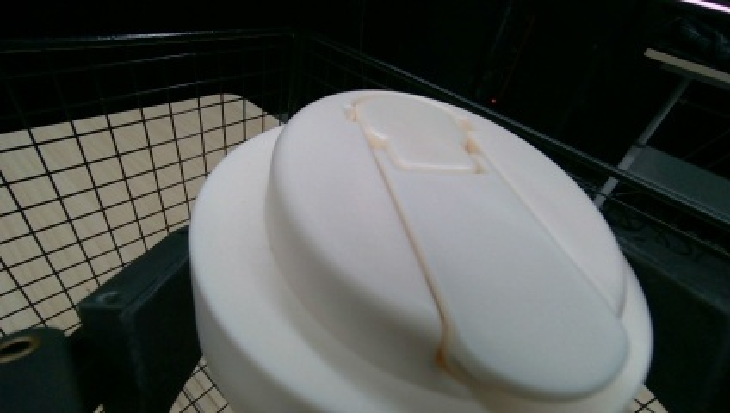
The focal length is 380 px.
Need the closer of the spot at pixel (684, 358) and the spot at pixel (643, 176) to the camera.
(A) the spot at pixel (684, 358)
(B) the spot at pixel (643, 176)
(A) the spot at pixel (684, 358)
Need the closer of the spot at pixel (582, 92) and the spot at pixel (179, 215) to the camera.
(A) the spot at pixel (179, 215)
(B) the spot at pixel (582, 92)
(A) the spot at pixel (179, 215)
Need the closer of the spot at pixel (159, 124) and the spot at pixel (49, 195) to the camera.
(A) the spot at pixel (49, 195)
(B) the spot at pixel (159, 124)
(A) the spot at pixel (49, 195)
What is the direct line distance between the spot at pixel (159, 124) and the spot at pixel (582, 92)?
(A) 1330 millimetres
(B) 2273 millimetres
(C) 3886 millimetres
(A) 1330 millimetres
What's the z-distance of the spot at pixel (93, 205) from the camera?
(A) 298 millimetres
(B) 115 millimetres
(C) 185 millimetres
(D) 478 millimetres
(A) 298 millimetres
Please determine how far apart the spot at pixel (643, 176) and the spot at pixel (49, 195) are.
(A) 13817 millimetres
(B) 3630 millimetres
(C) 7082 millimetres
(D) 1861 millimetres
(D) 1861 millimetres
